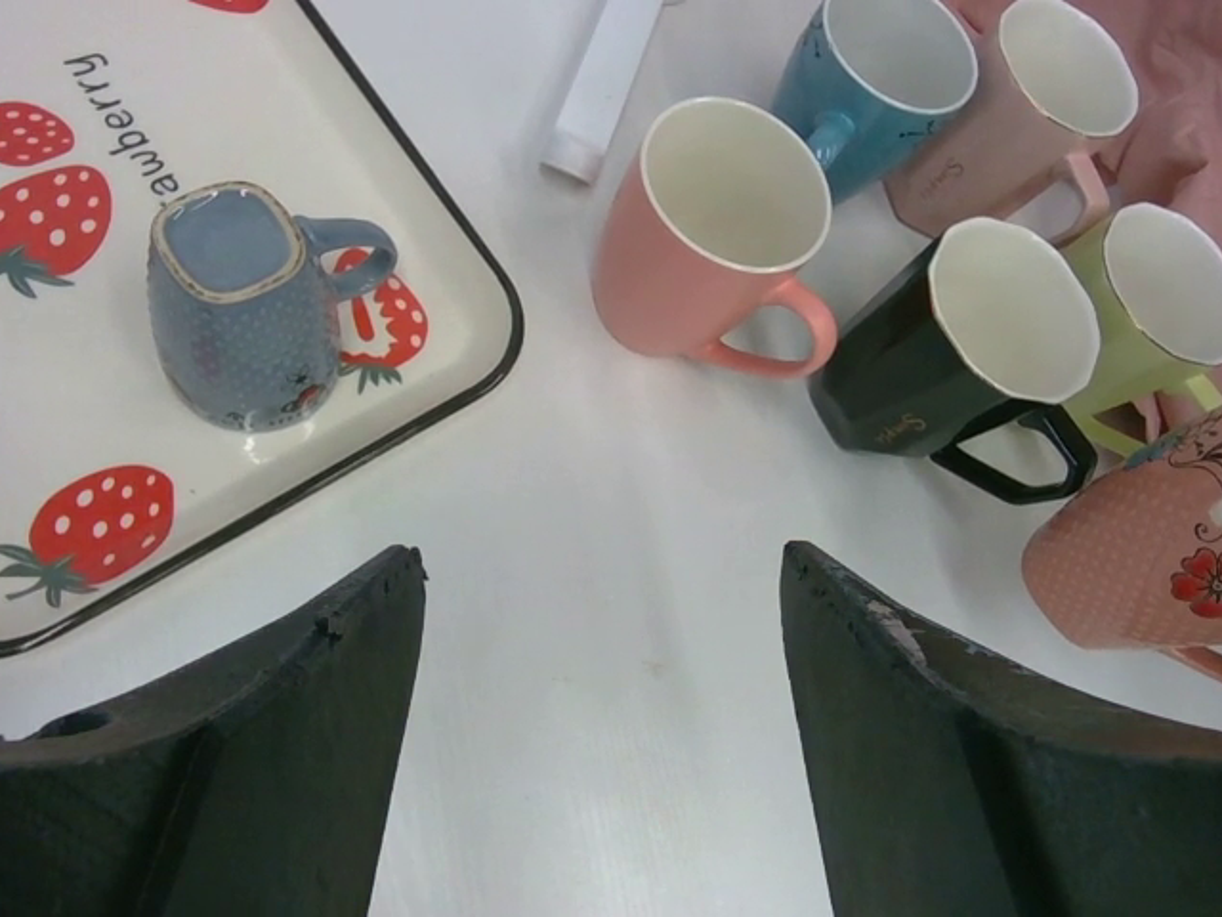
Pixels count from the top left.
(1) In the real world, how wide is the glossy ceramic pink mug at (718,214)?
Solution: 8 centimetres
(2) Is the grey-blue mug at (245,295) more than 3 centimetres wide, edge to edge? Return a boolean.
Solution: true
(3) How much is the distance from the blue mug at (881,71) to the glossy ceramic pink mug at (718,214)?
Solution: 12 centimetres
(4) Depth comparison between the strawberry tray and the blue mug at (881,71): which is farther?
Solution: the blue mug
